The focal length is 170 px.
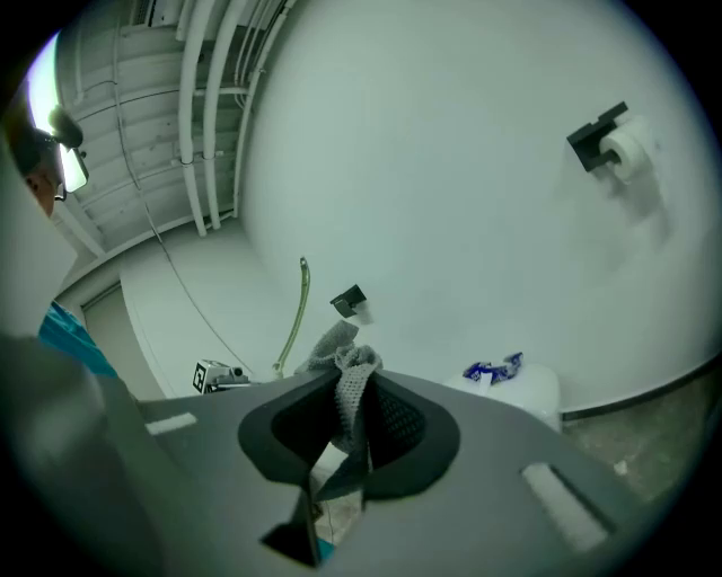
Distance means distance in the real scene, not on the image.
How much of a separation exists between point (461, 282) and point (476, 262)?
0.090 meters

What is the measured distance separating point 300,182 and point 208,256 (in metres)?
1.474

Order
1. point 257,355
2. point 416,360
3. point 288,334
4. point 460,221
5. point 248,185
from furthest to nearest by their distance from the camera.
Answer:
1. point 288,334
2. point 257,355
3. point 248,185
4. point 416,360
5. point 460,221

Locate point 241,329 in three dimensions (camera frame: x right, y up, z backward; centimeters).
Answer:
(-113.3, -44.6, -145.9)

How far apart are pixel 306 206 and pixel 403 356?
1015mm

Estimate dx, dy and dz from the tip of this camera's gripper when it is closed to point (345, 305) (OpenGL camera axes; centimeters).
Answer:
(-5.7, -6.1, -77.8)

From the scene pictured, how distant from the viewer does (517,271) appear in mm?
397

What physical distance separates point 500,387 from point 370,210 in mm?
723

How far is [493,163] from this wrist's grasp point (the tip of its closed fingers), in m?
0.563

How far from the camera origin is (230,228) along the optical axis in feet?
5.595

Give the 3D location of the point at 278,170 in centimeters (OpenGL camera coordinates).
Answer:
(-50.7, 72.2, -91.3)

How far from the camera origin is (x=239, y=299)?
1540mm

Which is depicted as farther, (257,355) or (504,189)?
(257,355)

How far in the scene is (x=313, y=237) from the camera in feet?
3.182

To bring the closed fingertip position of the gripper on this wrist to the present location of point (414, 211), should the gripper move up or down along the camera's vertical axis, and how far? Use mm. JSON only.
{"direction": "up", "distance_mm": 300}

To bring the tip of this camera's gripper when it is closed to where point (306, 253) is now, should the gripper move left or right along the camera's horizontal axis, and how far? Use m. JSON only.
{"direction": "left", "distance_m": 0.334}

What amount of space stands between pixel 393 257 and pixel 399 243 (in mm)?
68

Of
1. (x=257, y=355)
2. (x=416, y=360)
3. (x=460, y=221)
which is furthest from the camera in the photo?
(x=257, y=355)

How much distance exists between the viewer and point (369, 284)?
0.843 m

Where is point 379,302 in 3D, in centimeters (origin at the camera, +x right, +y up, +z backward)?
(10.9, -9.3, -85.3)

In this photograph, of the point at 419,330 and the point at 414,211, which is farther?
the point at 419,330

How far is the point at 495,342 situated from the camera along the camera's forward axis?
524 mm

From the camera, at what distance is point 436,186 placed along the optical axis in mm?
455

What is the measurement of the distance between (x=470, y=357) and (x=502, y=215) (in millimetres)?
577

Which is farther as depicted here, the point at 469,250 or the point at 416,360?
the point at 416,360

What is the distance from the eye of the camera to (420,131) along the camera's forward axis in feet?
1.303

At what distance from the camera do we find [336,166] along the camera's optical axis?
2.117 ft
